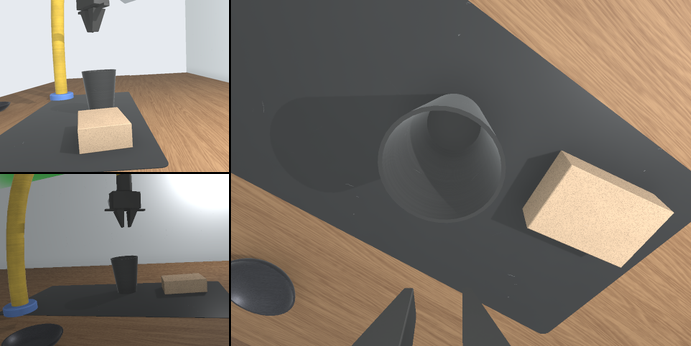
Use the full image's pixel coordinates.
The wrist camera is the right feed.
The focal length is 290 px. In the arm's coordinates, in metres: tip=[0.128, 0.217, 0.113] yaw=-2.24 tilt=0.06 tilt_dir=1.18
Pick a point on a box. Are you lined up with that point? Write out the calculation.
Box: pixel (593, 210)
Where the gripper would land: (463, 139)
Error right in the picture ≈ 0.132 m
Error up in the picture ≈ -0.062 m
Picture right, in the arm's axes = (cos(yaw), sin(yaw)) = (cos(-2.24), sin(-2.24)) = (-0.620, -0.784)
Picture up, in the arm's axes = (-sin(yaw), cos(yaw)) = (0.784, -0.620)
Move = error right × picture right + error up × picture up = 0.132 × (-0.620, -0.784) + (-0.062) × (0.784, -0.620) = (-0.130, -0.065) m
Goal = tip + move = (0.128, 0.217) + (-0.130, -0.065) = (-0.002, 0.152) m
Distance to move = √((-0.130)² + (-0.065)²) = 0.145 m
Lined up (within 0.02 m)? 0.145 ≥ 0.02, so no
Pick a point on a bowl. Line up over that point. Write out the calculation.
Bowl: pixel (261, 287)
Where the gripper would land: (463, 139)
Error right in the picture ≈ -0.299 m
Error up in the picture ≈ -0.230 m
Picture right, in the arm's axes = (cos(yaw), sin(yaw)) = (cos(-2.24), sin(-2.24)) = (-0.620, -0.784)
Picture up, in the arm's axes = (-sin(yaw), cos(yaw)) = (0.784, -0.620)
Move = error right × picture right + error up × picture up = -0.299 × (-0.620, -0.784) + (-0.230) × (0.784, -0.620) = (0.005, 0.377) m
Goal = tip + move = (0.128, 0.217) + (0.005, 0.377) = (0.133, 0.594) m
Distance to move = √(0.005² + 0.377²) = 0.377 m
Already lined up (within 0.02 m)? 0.377 ≥ 0.02, so no
